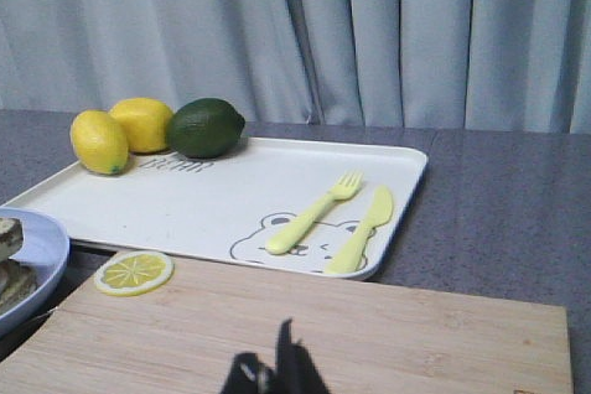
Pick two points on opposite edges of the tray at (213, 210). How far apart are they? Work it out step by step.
Physical span ≈ 37.2 cm
Edges: (30, 189), (401, 214)
Span in pixels = √((401 - 30)² + (214 - 189)²) = 372 px
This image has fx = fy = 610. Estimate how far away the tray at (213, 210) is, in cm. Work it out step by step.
Depth = focal length · physical span / span in pixels = 610 · 37.2 / 372 = 61.0 cm
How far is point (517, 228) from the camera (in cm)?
50.7
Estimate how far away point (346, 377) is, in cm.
34.3
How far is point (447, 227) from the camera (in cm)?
51.8
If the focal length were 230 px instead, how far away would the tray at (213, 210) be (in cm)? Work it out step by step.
Depth = focal length · physical span / span in pixels = 230 · 37.2 / 372 = 23.0 cm
